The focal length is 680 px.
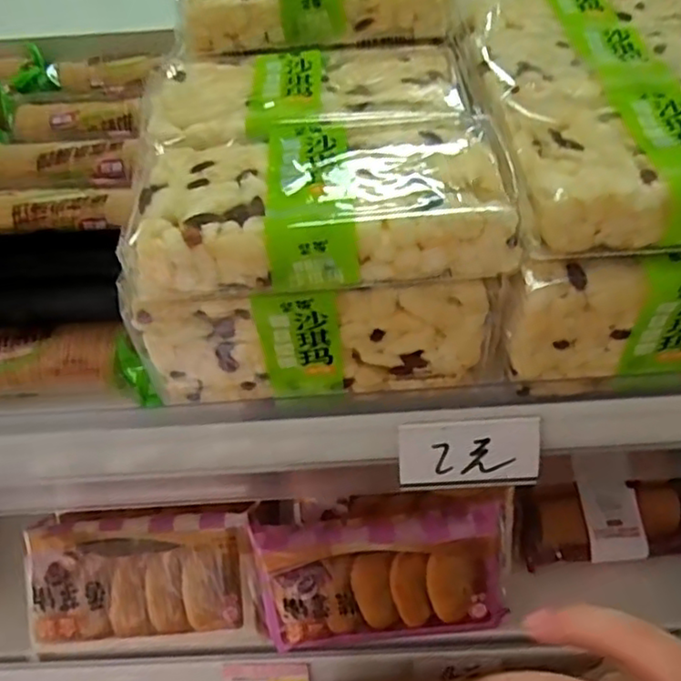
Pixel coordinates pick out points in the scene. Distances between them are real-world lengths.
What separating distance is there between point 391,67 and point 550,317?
0.160 m

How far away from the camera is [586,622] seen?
23.8 cm

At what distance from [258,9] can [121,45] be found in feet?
0.557

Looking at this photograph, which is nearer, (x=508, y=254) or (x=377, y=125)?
(x=508, y=254)

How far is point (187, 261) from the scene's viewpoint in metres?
0.258

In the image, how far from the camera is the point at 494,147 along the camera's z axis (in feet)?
0.935

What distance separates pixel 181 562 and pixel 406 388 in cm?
29.6

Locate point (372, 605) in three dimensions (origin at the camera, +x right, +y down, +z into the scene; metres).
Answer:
(0.025, 0.206, 0.526)

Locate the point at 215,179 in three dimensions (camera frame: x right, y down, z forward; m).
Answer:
(-0.052, -0.067, 0.282)

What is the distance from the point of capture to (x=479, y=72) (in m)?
0.344

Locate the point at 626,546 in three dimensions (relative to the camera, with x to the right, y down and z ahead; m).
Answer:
(0.237, 0.170, 0.559)

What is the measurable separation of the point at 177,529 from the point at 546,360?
1.106ft

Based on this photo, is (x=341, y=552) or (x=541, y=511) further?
(x=541, y=511)

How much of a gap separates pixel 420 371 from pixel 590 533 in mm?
332

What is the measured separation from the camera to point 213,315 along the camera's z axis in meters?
0.285

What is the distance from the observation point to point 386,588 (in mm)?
523

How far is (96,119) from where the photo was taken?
0.420m

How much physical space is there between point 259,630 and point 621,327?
38.4cm

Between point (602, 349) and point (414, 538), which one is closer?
point (602, 349)

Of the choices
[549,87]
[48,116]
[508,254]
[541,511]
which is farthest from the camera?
[541,511]

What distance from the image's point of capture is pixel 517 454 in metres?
0.336

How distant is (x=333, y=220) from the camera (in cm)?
25.2

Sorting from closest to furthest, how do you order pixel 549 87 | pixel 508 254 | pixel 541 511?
pixel 508 254 < pixel 549 87 < pixel 541 511
